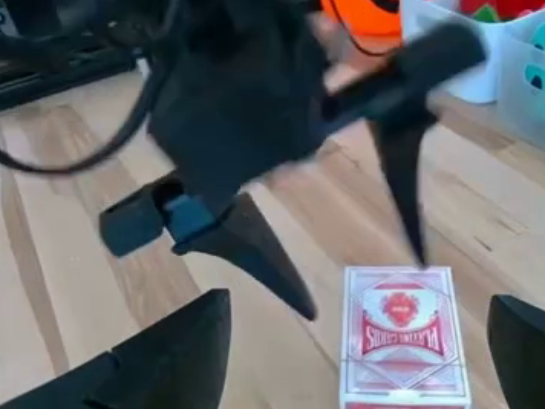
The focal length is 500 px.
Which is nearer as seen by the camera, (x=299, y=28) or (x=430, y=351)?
(x=299, y=28)

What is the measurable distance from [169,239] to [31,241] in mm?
110

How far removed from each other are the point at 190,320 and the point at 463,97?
45.4 centimetres

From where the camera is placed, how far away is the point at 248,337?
0.30 meters

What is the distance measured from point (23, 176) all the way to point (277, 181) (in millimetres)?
234

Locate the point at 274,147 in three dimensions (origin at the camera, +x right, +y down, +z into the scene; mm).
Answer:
(1, -19, 166)

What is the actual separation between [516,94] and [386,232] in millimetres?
177

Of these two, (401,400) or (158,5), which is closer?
(158,5)

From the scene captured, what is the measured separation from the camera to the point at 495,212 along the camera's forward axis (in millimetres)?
357

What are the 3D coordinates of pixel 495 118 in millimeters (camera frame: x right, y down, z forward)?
(206, -79, 447)

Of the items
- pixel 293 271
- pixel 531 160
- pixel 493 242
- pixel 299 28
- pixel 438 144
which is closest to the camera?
pixel 299 28

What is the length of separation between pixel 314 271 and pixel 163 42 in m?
0.20

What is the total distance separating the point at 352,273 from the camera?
31.3cm

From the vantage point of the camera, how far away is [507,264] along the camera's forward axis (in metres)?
0.32

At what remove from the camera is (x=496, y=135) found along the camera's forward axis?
1.404 feet

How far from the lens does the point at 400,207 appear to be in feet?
0.73

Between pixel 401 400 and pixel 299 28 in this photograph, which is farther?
pixel 401 400

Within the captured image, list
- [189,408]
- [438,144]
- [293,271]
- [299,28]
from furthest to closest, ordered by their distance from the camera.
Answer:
[438,144]
[293,271]
[299,28]
[189,408]

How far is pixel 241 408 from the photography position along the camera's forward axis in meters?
0.27

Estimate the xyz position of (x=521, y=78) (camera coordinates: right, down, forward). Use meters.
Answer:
(0.206, -0.104, 0.399)

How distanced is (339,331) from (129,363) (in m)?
0.24

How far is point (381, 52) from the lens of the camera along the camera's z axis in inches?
22.09

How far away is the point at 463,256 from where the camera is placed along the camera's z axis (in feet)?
1.08
